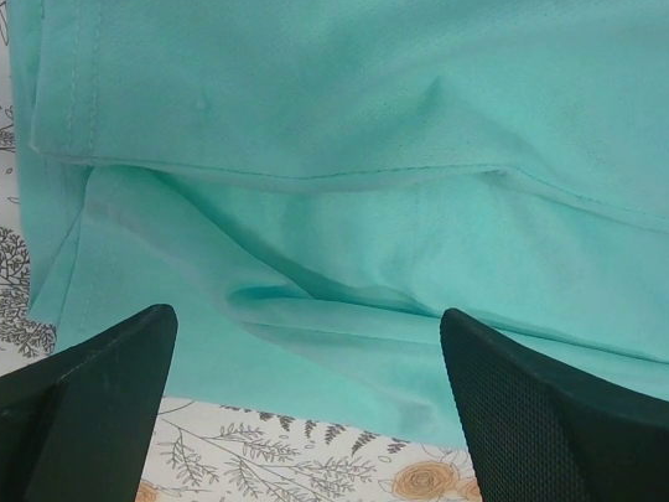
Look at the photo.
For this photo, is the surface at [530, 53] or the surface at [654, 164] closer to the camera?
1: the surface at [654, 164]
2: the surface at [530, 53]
2
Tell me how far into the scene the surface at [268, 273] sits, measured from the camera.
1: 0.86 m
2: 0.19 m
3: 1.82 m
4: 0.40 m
2
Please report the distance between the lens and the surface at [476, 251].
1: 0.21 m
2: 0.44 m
1
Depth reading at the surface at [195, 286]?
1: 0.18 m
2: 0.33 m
1
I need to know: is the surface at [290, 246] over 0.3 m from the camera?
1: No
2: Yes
1
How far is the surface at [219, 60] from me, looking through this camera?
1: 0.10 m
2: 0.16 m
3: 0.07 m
2
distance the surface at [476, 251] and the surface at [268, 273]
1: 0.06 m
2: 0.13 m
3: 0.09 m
3
